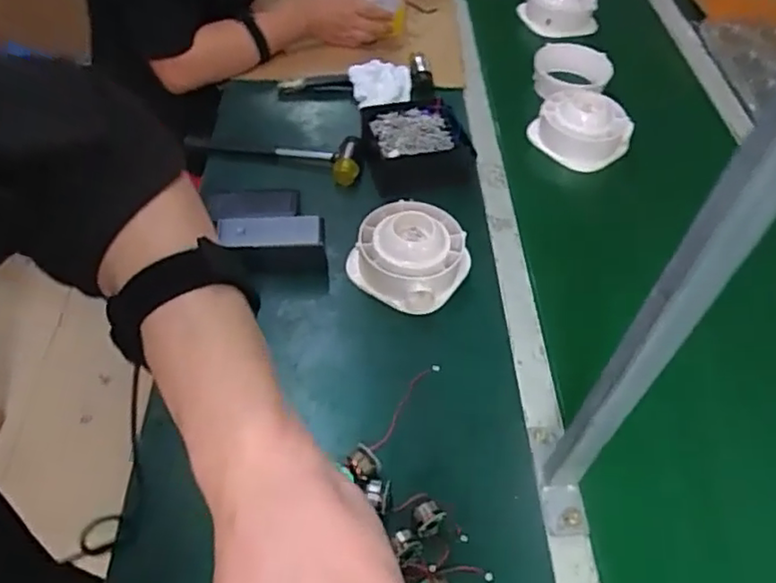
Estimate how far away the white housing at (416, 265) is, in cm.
80.3
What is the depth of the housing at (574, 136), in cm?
99.7
